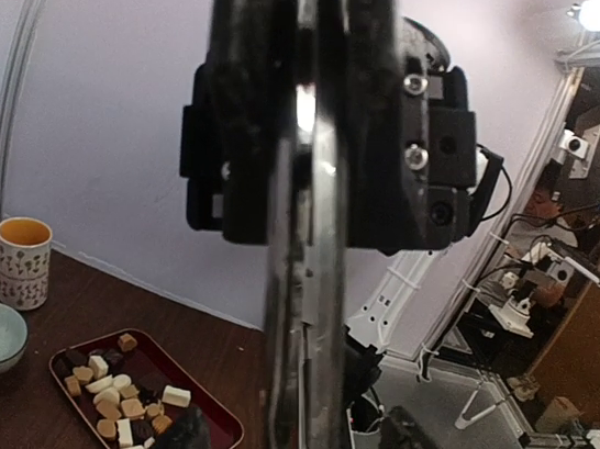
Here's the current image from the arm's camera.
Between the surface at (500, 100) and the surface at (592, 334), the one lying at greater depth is the surface at (592, 334).
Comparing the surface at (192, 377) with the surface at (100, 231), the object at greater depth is the surface at (100, 231).
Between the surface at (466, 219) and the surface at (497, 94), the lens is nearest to the surface at (466, 219).
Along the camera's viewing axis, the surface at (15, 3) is 476 mm out.
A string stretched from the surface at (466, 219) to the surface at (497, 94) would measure 615 mm.
